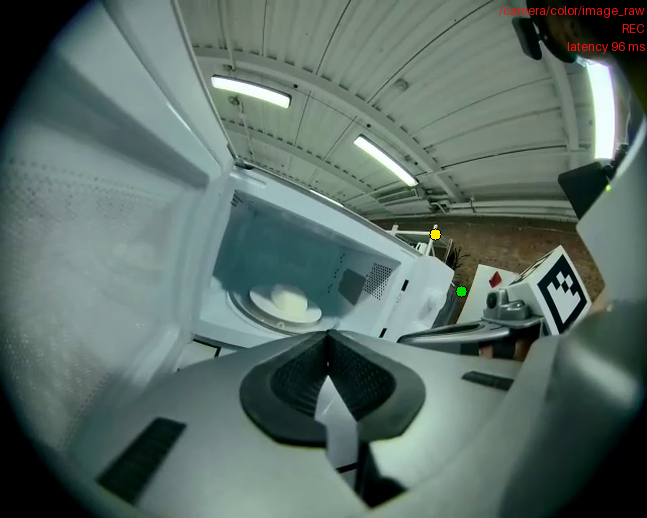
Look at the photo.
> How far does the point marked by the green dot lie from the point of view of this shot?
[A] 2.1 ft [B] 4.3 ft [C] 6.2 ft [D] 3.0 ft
[C] 6.2 ft
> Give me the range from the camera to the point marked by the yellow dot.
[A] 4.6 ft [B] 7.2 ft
[B] 7.2 ft
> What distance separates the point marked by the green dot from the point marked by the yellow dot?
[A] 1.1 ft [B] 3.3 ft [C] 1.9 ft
[B] 3.3 ft
